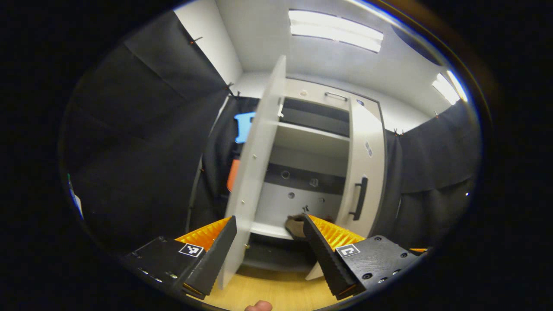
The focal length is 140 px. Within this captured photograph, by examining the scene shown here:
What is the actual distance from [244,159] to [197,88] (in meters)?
1.058

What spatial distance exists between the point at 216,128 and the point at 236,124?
0.676 feet

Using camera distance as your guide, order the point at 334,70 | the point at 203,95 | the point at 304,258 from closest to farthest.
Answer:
the point at 304,258
the point at 203,95
the point at 334,70

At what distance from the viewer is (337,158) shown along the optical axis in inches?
28.23

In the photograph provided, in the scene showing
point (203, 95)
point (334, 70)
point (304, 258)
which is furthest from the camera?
point (334, 70)

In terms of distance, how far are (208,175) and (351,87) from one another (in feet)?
9.765

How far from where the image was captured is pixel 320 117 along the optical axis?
2.144 ft

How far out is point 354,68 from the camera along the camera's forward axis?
5.662 ft

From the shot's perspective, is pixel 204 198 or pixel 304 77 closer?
pixel 204 198

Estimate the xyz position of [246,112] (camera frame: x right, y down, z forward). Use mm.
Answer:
(-292, -520, 1324)

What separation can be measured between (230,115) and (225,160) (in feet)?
1.727

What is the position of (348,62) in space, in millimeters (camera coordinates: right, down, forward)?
(1307, -1924, 1648)

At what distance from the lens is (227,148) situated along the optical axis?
116.6 centimetres

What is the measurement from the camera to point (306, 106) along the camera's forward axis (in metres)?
0.621

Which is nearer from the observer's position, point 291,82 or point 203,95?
point 291,82

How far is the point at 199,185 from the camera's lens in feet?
3.452

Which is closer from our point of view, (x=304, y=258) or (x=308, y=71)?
(x=304, y=258)

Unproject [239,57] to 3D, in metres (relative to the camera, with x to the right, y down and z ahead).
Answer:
(-0.692, -2.215, 1.949)

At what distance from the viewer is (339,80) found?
86.70 inches

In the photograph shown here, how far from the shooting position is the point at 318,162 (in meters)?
0.709

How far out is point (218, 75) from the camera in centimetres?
104.3

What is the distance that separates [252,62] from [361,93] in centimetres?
231.8

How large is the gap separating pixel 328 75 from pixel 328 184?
8.543 feet
